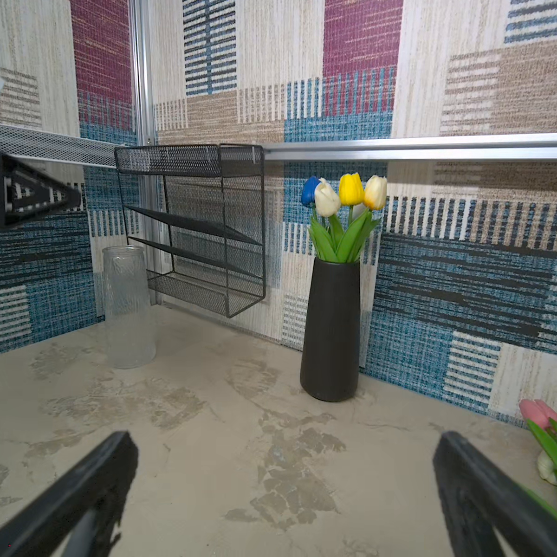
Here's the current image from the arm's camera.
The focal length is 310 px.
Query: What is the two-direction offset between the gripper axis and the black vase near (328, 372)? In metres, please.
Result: The gripper should go 0.073 metres right and 0.263 metres down.
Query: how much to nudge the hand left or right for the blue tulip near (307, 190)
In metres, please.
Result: That's 0.037 metres right.
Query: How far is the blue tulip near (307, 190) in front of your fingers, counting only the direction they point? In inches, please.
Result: Roughly 15.6 inches ahead of the tips.
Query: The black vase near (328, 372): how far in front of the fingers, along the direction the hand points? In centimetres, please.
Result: Roughly 31.4 centimetres.
